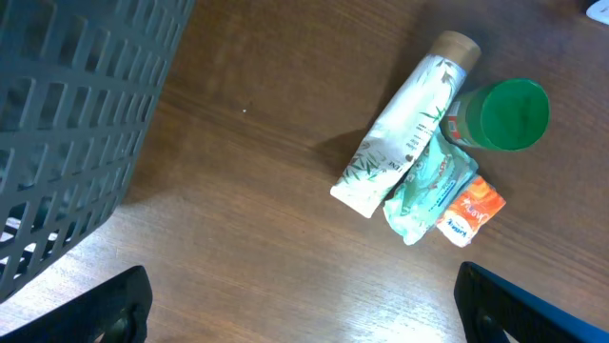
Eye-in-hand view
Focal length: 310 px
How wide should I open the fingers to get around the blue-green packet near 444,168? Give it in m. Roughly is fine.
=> roughly 0.06 metres
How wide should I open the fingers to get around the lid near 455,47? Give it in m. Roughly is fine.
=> roughly 0.03 metres
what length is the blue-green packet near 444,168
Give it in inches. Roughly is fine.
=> Around 5 inches long.
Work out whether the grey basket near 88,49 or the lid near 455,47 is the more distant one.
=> The more distant is the lid.
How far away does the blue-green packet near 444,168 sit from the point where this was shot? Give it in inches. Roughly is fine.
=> Maybe 13 inches.
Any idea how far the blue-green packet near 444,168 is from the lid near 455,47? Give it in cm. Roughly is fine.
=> I'd say 12 centimetres.
